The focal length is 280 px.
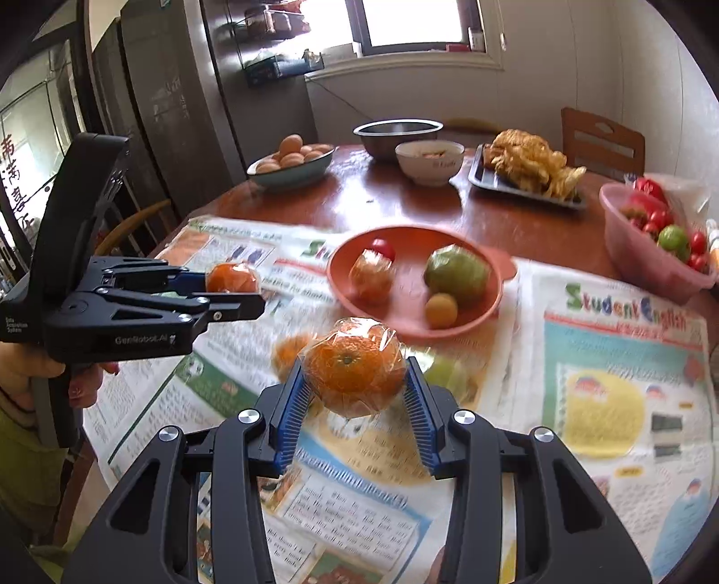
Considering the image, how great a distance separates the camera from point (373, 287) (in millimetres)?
224

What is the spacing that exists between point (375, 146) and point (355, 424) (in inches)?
19.65

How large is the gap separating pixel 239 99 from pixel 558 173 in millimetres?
969

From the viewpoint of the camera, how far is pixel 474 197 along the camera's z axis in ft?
1.24

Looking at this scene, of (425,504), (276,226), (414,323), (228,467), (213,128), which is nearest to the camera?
(228,467)

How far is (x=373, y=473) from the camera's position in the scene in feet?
0.47

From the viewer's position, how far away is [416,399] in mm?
92

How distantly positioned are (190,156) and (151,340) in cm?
102.3

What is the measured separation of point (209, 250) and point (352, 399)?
0.37 meters

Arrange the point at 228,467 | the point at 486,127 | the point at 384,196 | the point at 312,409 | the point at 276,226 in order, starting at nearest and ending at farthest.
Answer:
the point at 228,467
the point at 312,409
the point at 276,226
the point at 384,196
the point at 486,127

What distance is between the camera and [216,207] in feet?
1.67

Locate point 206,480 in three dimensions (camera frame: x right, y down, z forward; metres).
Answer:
(-0.108, 0.133, 0.139)

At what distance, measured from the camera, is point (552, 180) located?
33.2 cm

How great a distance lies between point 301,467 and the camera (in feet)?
0.49

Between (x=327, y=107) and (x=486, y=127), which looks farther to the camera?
(x=327, y=107)

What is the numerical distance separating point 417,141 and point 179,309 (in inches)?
19.23

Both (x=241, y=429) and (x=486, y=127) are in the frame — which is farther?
(x=486, y=127)

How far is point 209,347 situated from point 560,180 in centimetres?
52.0

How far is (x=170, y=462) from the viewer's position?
48mm

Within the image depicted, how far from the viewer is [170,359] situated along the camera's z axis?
0.23 meters

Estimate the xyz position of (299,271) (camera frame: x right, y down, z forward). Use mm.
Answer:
(-64, -22, 291)

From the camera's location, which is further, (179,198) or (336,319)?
(179,198)

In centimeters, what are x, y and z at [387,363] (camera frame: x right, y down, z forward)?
(1.0, 2.6, 10.0)
